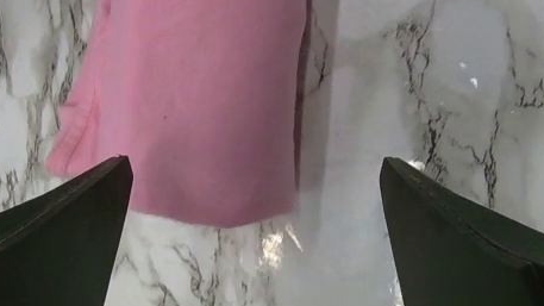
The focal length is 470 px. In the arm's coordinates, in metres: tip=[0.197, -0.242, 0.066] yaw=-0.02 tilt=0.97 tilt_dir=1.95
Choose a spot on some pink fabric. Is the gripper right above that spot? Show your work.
Pink fabric: at (183, 89)
Going straight down, the gripper lands at: (323, 153)
Gap right in the picture: about -0.027 m
Gap up in the picture: about 0.026 m
Picture right, in the arm's axes = (cos(yaw), sin(yaw)) = (cos(-0.02), sin(-0.02)) = (1.000, -0.020)
Picture up, in the arm's axes = (-sin(yaw), cos(yaw)) = (0.020, 1.000)
Move = gap right * picture right + gap up * picture up = -0.027 * (1.000, -0.020) + 0.026 * (0.020, 1.000) = (-0.026, 0.027) m
Target = tip + move = (0.197, -0.242) + (-0.026, 0.027) = (0.171, -0.215) m
Length of the move = sqrt((-0.026)^2 + 0.027^2) = 0.037 m
Lined up (within 0.02 m)? 0.037 >= 0.02, so no
